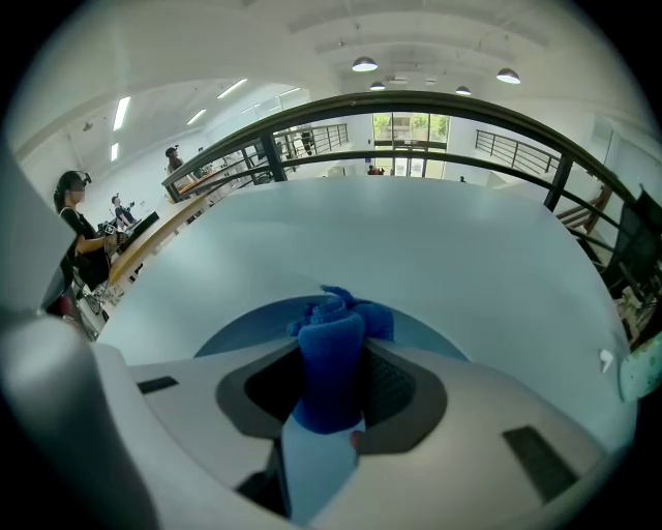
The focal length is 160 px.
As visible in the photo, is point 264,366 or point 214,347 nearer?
point 264,366

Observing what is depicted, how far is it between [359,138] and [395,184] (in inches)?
268.31

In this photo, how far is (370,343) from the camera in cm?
8.9

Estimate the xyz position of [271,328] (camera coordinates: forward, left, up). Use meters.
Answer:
(0.135, 0.055, -0.064)

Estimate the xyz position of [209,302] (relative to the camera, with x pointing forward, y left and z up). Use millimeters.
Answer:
(190, 176, -62)

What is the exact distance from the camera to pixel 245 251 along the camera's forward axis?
0.262 m

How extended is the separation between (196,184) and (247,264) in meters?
2.165

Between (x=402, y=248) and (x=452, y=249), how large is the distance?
7.5 centimetres

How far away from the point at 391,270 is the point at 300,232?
0.168 metres

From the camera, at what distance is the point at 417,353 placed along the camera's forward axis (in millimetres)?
70

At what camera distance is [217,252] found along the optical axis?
278 mm

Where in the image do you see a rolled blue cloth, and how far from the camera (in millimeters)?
[331, 357], 82 millimeters

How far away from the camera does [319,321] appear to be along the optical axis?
95 millimetres

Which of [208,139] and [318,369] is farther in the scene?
[208,139]

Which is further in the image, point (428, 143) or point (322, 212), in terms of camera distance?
point (428, 143)

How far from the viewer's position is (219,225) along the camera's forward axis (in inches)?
14.63

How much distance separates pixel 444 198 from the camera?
0.969 feet

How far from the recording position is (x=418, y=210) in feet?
0.882
